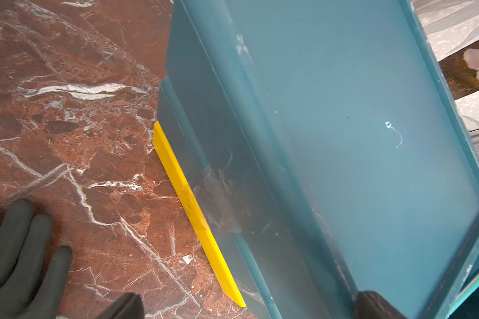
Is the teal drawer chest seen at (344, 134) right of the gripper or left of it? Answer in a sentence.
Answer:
The lateral correction needed for the teal drawer chest seen at (344, 134) is to the right.
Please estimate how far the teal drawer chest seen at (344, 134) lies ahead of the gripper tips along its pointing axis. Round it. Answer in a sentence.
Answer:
To be level with the teal drawer chest seen at (344, 134), the gripper must still advance 2 in.
